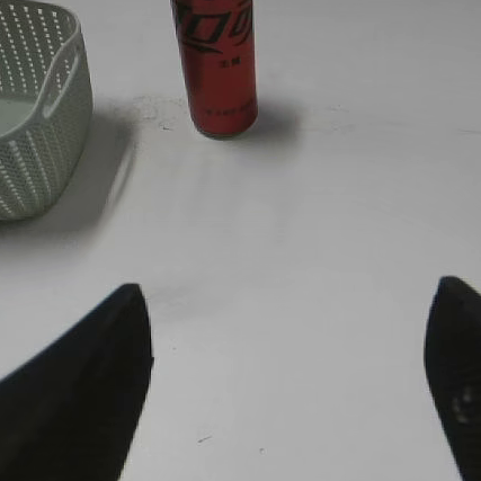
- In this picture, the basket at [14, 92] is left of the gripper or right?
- Left, judging by the image.
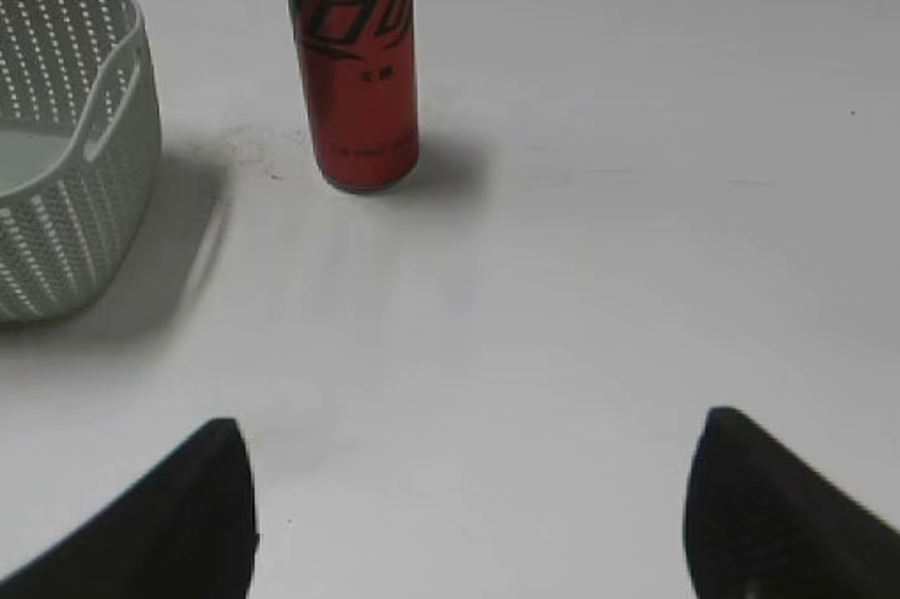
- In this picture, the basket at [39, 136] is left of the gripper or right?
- Left, judging by the image.
